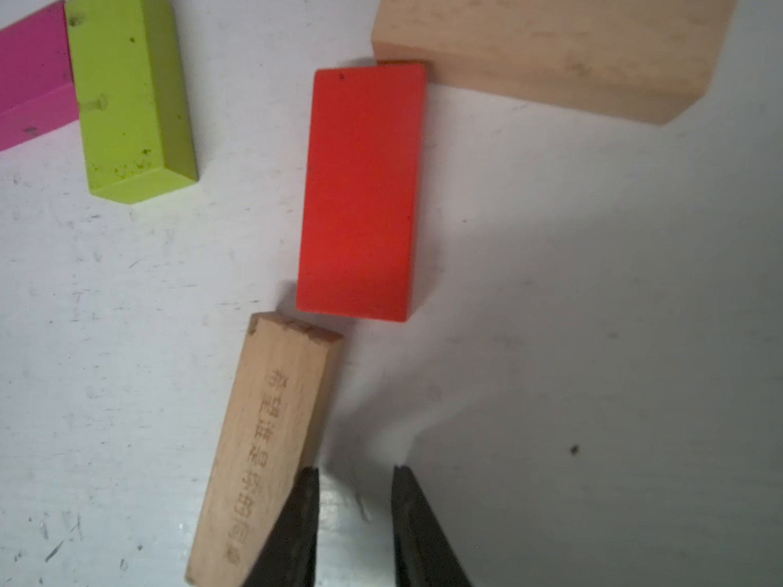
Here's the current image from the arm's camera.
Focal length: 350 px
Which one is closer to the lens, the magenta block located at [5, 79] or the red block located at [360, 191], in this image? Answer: The red block is in front.
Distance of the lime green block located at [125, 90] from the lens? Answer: 10.7 centimetres.
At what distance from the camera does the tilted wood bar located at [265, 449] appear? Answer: The camera is 9.4 centimetres from the tilted wood bar located at [265, 449].
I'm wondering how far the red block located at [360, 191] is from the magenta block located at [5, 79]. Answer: They're about 13.3 centimetres apart.
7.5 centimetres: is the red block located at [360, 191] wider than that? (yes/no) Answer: No.
